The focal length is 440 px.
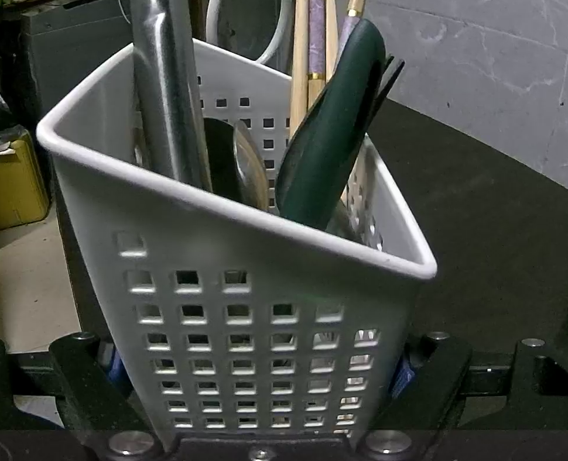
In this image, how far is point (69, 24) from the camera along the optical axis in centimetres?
96.2

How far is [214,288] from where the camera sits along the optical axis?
0.314ft

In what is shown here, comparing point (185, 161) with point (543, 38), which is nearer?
point (185, 161)

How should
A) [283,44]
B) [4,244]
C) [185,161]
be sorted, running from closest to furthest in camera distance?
[185,161]
[283,44]
[4,244]

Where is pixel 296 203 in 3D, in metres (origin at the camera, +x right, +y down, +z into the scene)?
(0.004, -0.008, 0.128)

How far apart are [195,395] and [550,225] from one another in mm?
383

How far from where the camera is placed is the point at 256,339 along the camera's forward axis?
0.107 meters

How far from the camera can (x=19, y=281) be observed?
4.375 feet

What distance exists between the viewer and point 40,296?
1278mm

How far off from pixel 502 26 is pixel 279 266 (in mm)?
504

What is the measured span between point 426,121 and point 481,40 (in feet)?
0.468

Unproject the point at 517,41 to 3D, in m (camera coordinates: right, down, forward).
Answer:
(0.280, -0.219, 0.430)

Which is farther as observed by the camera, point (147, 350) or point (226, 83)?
point (226, 83)

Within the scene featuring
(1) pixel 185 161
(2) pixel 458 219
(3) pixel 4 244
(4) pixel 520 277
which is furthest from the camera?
(3) pixel 4 244

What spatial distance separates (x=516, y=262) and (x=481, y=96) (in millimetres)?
281

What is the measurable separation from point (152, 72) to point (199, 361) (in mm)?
85

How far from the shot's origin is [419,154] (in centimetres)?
48.6

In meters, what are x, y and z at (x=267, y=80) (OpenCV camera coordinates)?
(-0.007, -0.067, 0.188)

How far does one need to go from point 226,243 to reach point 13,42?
1854 millimetres

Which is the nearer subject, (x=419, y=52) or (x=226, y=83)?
(x=226, y=83)

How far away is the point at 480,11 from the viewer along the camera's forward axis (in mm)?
457

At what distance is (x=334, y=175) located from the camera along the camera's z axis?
0.127 metres

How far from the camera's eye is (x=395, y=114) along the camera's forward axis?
23.38 inches
